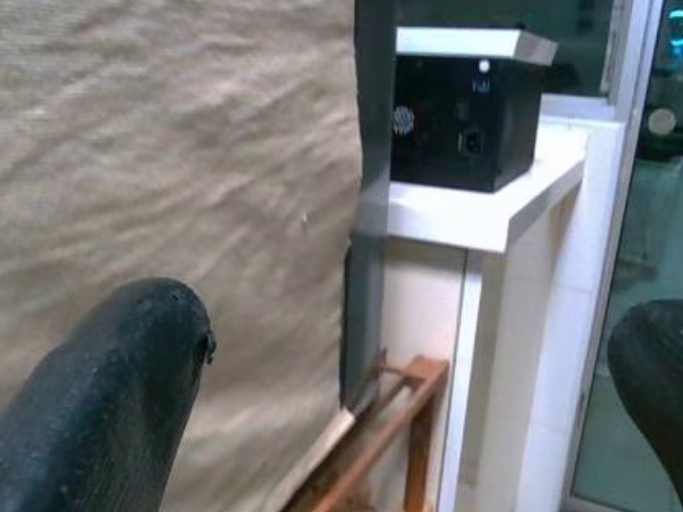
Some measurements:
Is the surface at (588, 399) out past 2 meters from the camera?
Nope
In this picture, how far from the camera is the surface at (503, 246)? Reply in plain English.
The picture puts the surface at (503, 246) at a depth of 0.593 meters.
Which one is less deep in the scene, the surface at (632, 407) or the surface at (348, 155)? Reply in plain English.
In the comparison between the surface at (632, 407) and the surface at (348, 155), the closer to the camera is the surface at (632, 407).
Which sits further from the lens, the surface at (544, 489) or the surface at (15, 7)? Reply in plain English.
Between the surface at (15, 7) and the surface at (544, 489), the more distant from the lens is the surface at (544, 489).
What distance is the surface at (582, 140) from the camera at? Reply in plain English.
From where the picture was taken, the surface at (582, 140) is about 0.962 meters away.
